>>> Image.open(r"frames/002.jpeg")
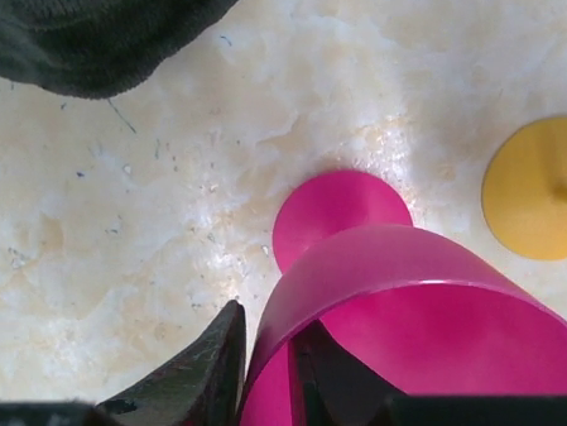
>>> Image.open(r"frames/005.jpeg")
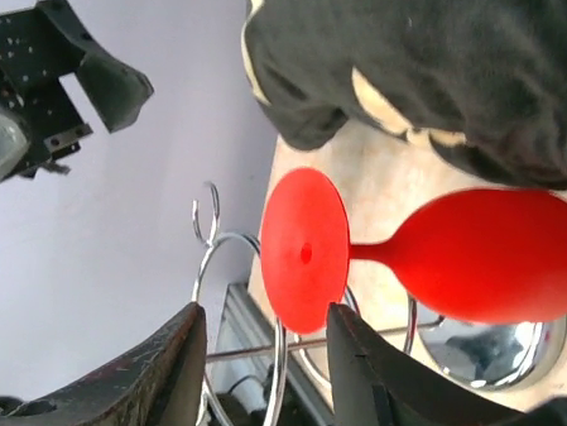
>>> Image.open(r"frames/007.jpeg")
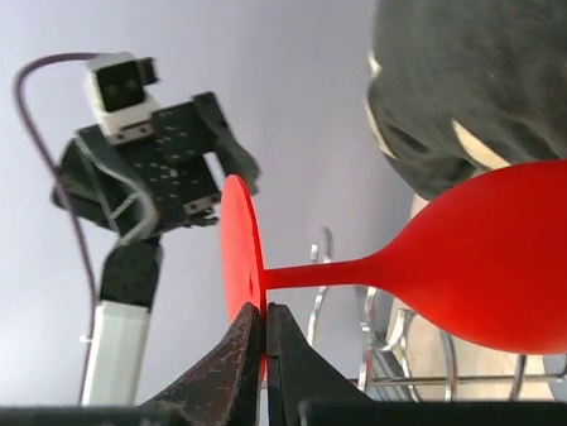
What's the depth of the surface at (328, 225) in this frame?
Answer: 85.4 cm
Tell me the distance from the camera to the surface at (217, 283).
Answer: 84.6 cm
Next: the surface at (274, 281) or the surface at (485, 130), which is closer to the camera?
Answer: the surface at (274, 281)
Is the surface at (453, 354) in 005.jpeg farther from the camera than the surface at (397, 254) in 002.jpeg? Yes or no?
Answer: yes
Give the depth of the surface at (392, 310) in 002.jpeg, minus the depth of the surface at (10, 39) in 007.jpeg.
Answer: -50.9 cm
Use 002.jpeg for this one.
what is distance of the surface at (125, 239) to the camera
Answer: 27.0 cm
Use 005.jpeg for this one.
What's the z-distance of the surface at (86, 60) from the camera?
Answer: 33.3 cm
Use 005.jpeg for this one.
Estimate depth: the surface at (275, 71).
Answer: 43.2 cm
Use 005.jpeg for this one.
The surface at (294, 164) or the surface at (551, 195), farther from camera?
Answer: the surface at (294, 164)
